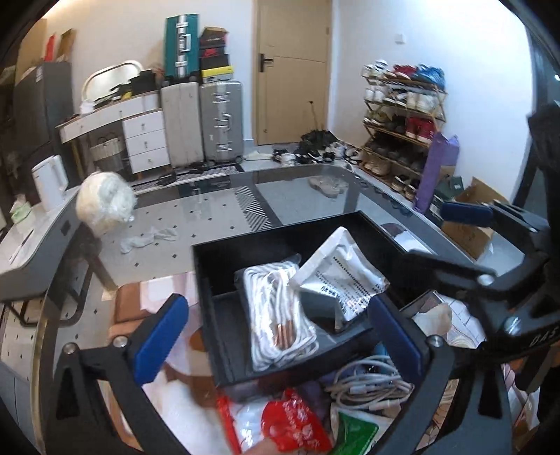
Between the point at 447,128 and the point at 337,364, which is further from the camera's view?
the point at 447,128

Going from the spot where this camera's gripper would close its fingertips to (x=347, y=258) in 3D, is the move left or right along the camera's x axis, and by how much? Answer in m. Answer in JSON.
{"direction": "right", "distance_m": 0.061}

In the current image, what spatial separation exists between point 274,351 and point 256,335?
1.9 cm

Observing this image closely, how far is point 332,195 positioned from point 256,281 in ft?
0.991

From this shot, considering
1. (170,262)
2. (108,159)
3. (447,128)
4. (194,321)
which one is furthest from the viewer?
(108,159)

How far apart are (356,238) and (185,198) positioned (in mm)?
337

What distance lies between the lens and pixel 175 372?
14.3 cm

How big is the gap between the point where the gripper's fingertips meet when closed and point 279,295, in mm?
55

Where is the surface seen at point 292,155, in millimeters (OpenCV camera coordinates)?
(110, -588, 1574)

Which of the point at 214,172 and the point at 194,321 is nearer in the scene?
the point at 194,321

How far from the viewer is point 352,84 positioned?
176.6 centimetres

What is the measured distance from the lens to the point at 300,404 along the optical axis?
0.115 m

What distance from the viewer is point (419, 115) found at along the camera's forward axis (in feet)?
3.506

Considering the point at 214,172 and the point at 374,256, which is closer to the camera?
the point at 374,256

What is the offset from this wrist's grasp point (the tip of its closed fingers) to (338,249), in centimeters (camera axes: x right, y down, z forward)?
(5.3, -2.0, 5.2)

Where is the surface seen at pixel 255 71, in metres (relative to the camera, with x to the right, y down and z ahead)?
(-0.226, -1.624, 1.707)

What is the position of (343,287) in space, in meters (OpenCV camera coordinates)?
(0.059, 0.049, 0.181)

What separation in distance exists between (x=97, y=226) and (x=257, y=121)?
215.6 cm

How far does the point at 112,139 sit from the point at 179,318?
1940mm

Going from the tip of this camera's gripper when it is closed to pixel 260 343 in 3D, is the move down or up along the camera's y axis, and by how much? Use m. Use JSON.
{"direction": "down", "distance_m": 0.052}

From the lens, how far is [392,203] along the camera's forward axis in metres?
0.409

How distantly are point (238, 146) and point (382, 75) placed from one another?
52.10 inches

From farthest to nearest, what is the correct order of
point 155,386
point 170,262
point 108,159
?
point 108,159
point 170,262
point 155,386

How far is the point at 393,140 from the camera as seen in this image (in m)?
1.447

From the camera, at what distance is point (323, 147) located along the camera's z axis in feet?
6.633

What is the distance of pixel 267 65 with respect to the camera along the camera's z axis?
5.594 feet

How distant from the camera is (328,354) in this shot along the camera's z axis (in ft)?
0.347
